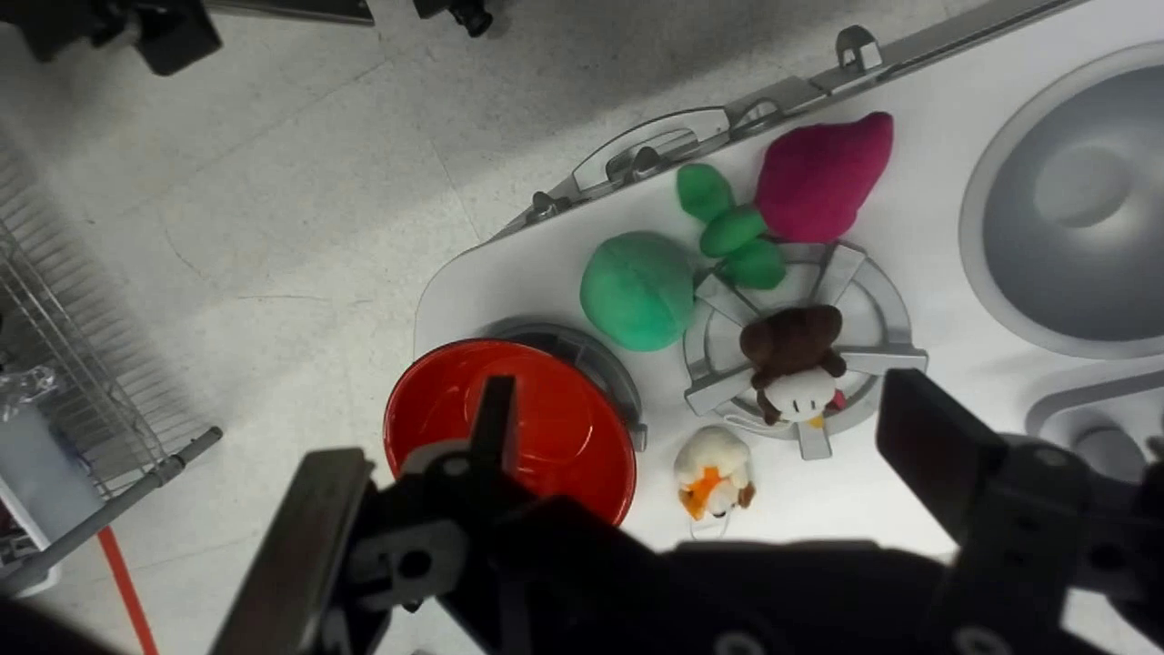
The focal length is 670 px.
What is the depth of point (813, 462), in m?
0.440
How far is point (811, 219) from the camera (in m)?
0.346
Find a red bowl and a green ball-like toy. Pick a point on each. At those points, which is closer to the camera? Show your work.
Red bowl: pixel (576, 458), depth: about 45.6 cm
Green ball-like toy: pixel (637, 294), depth: about 37.2 cm
Depths: 37.2 < 45.6
Closer: green ball-like toy
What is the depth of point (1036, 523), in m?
0.093
